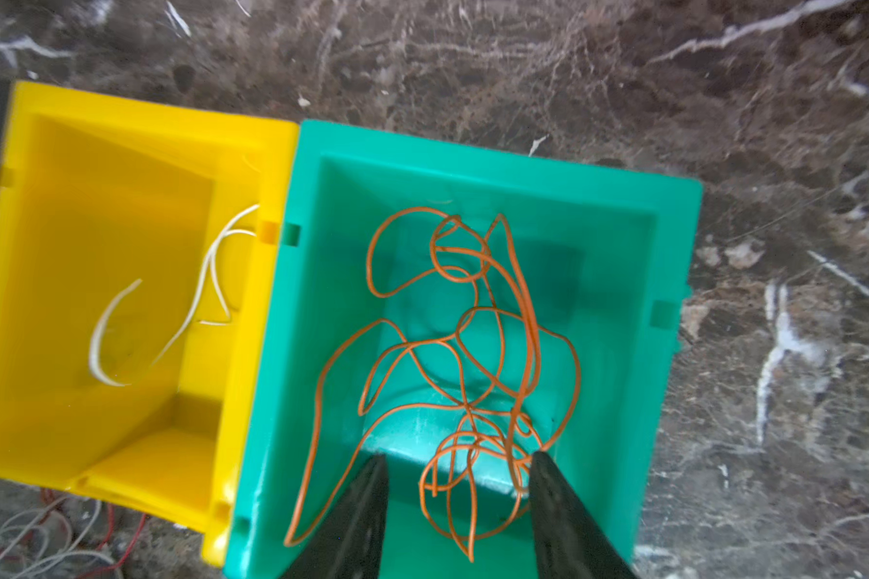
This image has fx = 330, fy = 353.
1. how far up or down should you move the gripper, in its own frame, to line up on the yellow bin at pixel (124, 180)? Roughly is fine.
Up: 6 centimeters.
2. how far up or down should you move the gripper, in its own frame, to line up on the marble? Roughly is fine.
Up: 9 centimeters.
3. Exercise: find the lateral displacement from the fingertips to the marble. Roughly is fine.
Right: 15 centimeters.
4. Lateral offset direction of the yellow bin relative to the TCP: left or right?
Left.
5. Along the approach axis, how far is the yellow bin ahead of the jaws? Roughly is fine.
9 centimeters.
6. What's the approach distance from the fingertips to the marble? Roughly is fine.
11 centimeters.
